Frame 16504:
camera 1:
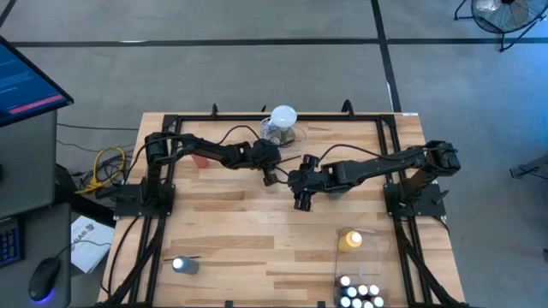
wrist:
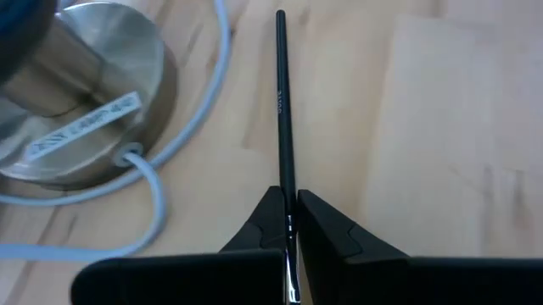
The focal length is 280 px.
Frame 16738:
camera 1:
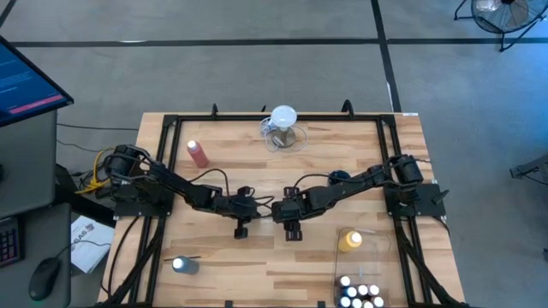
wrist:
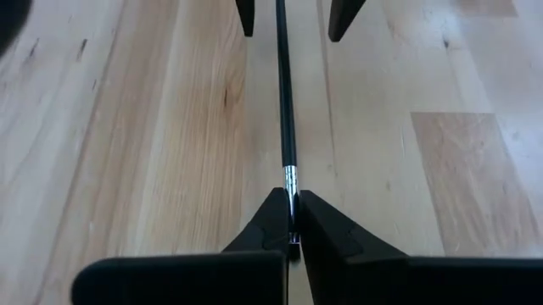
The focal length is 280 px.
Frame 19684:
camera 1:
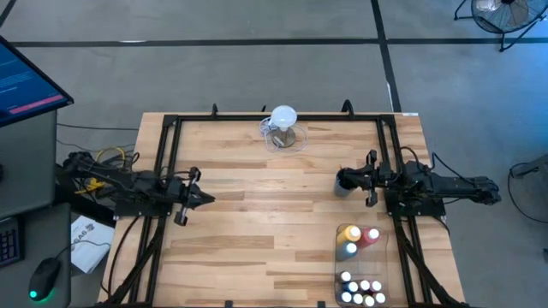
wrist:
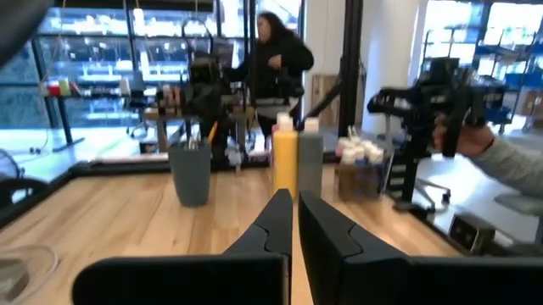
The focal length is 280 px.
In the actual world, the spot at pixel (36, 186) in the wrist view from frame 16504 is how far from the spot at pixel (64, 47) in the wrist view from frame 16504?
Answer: Just about 0.050 m.
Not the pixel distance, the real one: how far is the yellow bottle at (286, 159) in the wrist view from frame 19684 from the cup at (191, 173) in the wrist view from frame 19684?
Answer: 0.183 m
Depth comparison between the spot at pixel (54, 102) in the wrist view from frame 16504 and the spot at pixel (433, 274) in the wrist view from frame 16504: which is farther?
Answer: The spot at pixel (54, 102) in the wrist view from frame 16504, by depth.
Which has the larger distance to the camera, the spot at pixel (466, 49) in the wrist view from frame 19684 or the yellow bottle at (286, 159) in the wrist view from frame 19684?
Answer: The spot at pixel (466, 49) in the wrist view from frame 19684, I'd say.
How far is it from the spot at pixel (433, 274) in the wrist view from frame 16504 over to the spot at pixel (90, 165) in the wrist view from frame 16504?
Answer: ~0.098 m
